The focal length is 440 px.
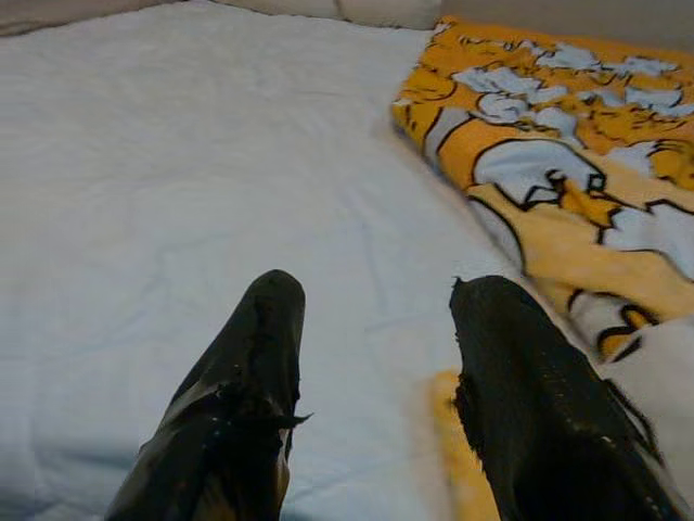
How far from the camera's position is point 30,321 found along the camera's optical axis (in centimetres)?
31.3

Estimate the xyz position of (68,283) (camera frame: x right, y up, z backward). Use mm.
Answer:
(-214, -20, -340)

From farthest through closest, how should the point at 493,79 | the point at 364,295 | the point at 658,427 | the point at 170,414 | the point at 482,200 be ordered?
the point at 493,79 > the point at 482,200 > the point at 364,295 > the point at 658,427 > the point at 170,414

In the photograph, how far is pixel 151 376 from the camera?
28.3cm

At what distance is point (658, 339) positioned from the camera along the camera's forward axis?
24.4cm

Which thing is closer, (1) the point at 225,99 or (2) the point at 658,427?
(2) the point at 658,427

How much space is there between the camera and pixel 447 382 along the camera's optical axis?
27.0cm

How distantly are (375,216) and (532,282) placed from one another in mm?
156

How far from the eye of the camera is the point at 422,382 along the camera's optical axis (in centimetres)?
28.5

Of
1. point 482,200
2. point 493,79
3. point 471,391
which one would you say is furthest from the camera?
point 493,79

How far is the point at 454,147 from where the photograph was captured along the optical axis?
0.467m

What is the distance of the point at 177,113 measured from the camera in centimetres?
59.3

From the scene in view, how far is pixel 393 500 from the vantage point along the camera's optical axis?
0.231m

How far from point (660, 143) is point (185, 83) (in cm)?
67.8

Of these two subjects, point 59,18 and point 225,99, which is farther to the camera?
point 59,18

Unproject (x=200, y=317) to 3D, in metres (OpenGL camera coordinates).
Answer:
(-0.106, -0.043, -0.321)

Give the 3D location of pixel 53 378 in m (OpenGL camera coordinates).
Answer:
(-0.187, -0.077, -0.282)

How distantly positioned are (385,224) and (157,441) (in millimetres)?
372

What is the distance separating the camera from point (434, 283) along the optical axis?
0.363 m

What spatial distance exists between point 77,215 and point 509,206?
1.308ft

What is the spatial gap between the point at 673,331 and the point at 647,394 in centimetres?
3.8

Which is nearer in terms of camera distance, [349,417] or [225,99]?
[349,417]

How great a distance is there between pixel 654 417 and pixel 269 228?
31.3 centimetres
